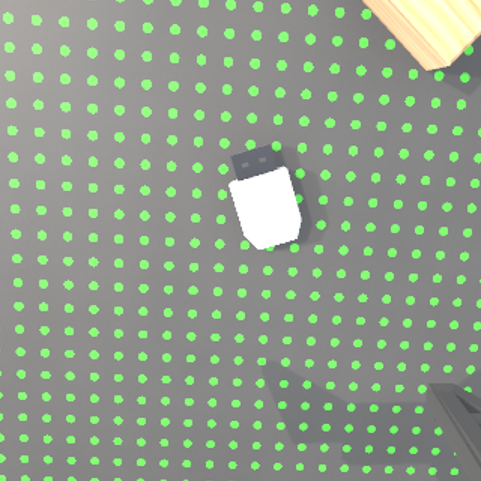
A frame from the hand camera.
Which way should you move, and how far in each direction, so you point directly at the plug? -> The move is 1.8 centimeters to the right and 1.8 centimeters up.
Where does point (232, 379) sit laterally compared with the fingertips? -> It comes to 0.6 centimeters to the right.
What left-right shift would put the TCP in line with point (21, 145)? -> From here, 6.5 centimeters to the left.
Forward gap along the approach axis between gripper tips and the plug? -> 9.2 centimeters more.
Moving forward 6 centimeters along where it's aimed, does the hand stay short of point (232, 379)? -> Yes
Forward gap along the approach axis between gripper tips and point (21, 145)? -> Roughly 10.1 centimeters.
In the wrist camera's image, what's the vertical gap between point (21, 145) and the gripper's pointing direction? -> 3.6 centimeters up in the wrist view.
